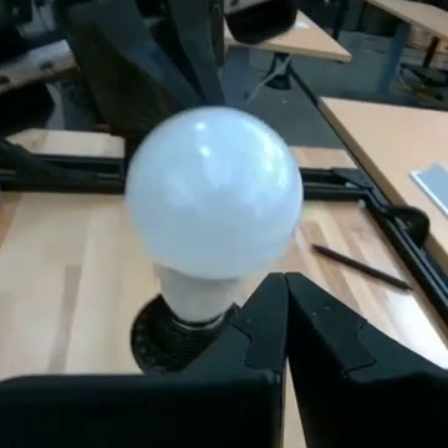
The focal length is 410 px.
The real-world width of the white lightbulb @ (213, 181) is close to 5.4 centimetres.
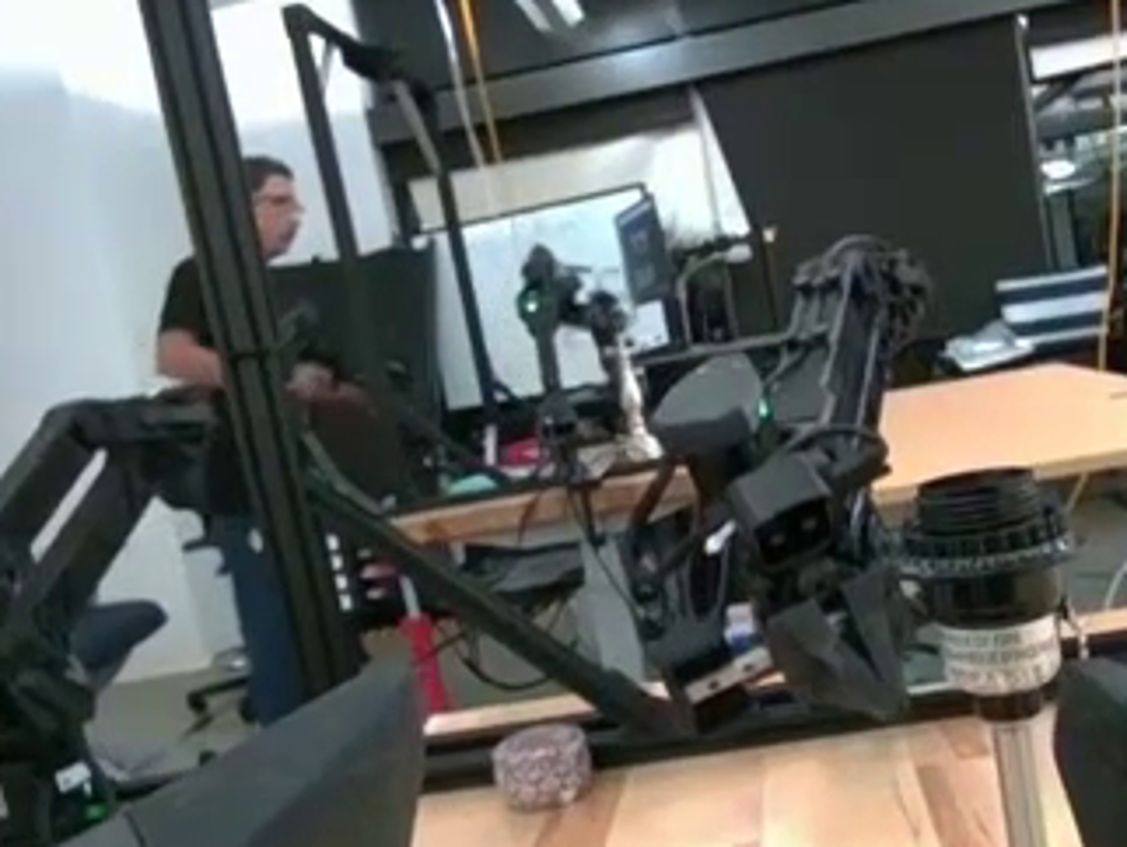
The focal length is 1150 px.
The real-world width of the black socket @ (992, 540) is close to 4.1 centimetres.
